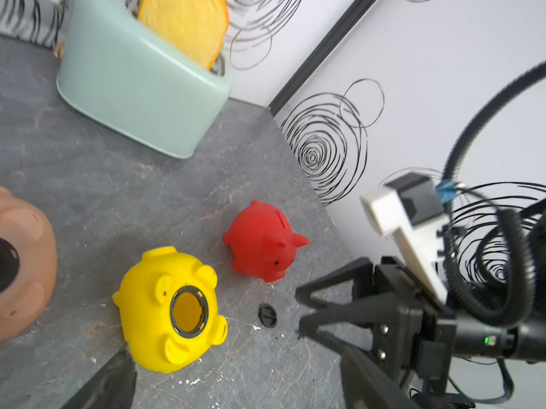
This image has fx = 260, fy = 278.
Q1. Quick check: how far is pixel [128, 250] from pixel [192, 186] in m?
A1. That's roughly 0.171 m.

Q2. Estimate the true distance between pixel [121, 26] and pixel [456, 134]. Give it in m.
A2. 0.680 m

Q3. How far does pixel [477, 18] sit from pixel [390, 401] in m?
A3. 0.786 m or so.

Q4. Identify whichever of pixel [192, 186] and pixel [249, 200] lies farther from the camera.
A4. Pixel [249, 200] is the farther one.

